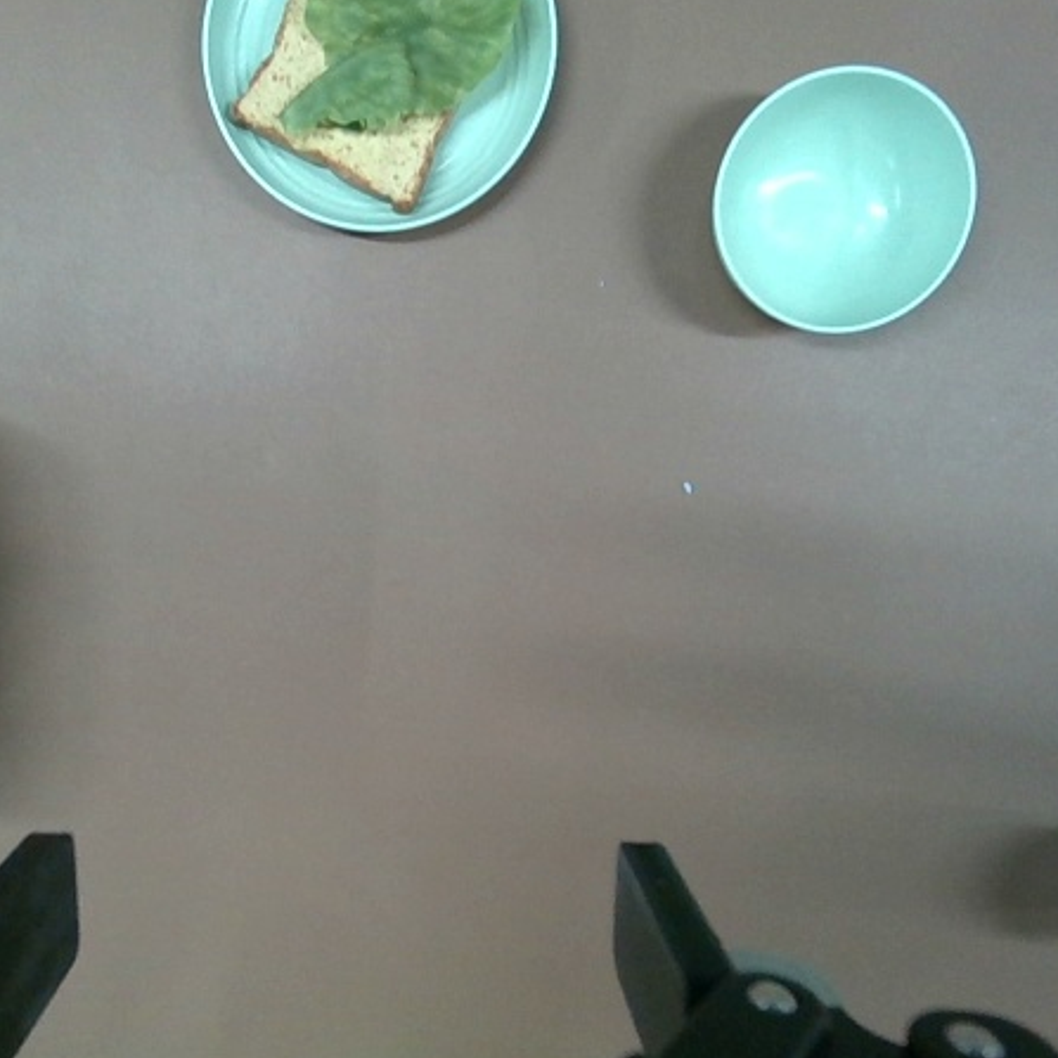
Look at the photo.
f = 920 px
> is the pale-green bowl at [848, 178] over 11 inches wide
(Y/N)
N.
